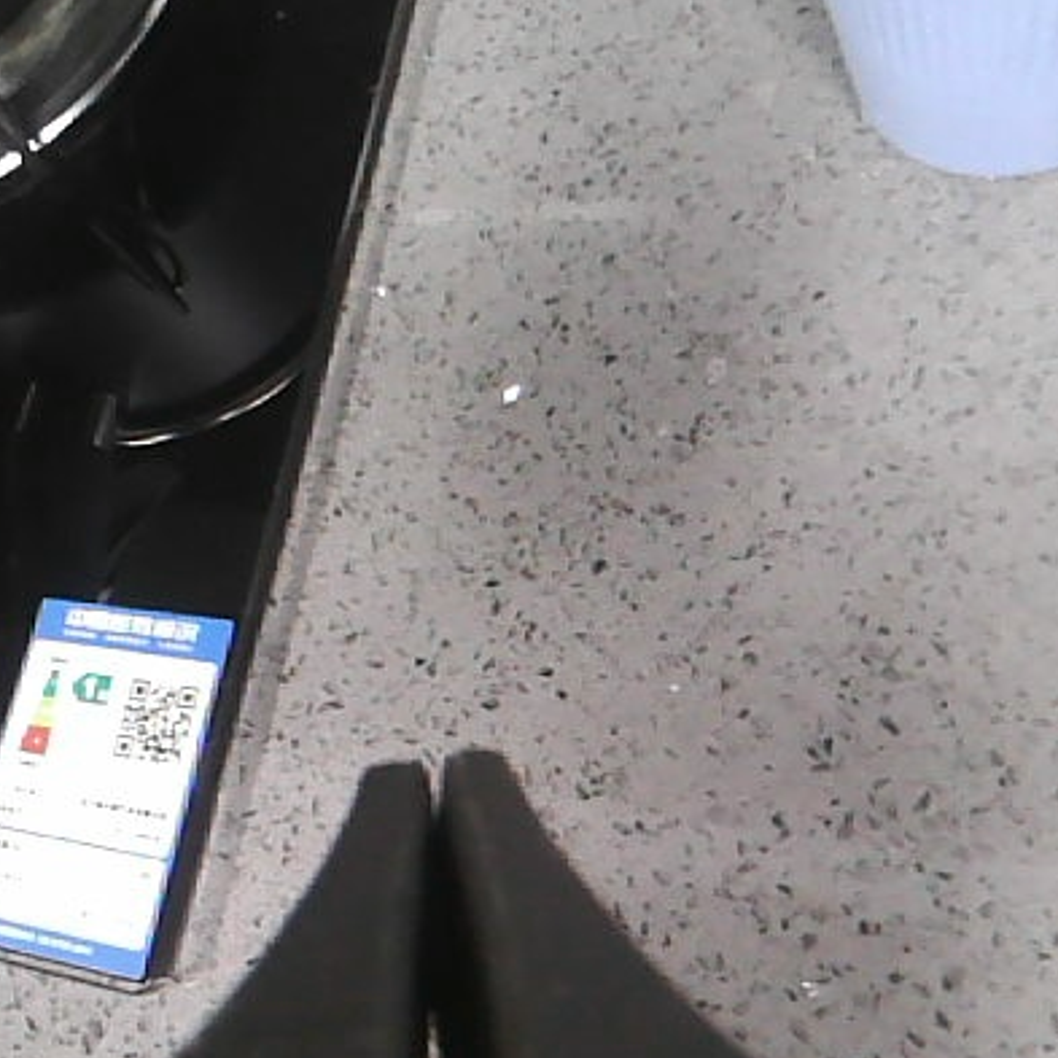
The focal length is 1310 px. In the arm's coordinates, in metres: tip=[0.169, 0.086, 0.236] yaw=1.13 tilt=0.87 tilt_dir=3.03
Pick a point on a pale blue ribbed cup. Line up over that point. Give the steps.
Pale blue ribbed cup: at (1013, 17)
Where the gripper would land: (701, 974)
Offset right in the image ≈ 0.073 m
Offset up in the image ≈ 0.127 m
Image right, in the arm's axes = (cos(yaw), sin(yaw)) = (cos(1.13), sin(1.13)) = (0.427, 0.904)
Image up, in the arm's axes = (-sin(yaw), cos(yaw)) = (-0.904, 0.427)
Move = offset right × image right + offset up × image up = 0.073 × (0.427, 0.904) + 0.127 × (-0.904, 0.427) = (-0.084, 0.120) m
Target = tip + move = (0.169, 0.086) + (-0.084, 0.120) = (0.085, 0.206) m
Length of the move = √((-0.084)² + 0.120²) = 0.146 m
Lined up to begin with (within 0.02 m)? 0.146 ≥ 0.02, so no
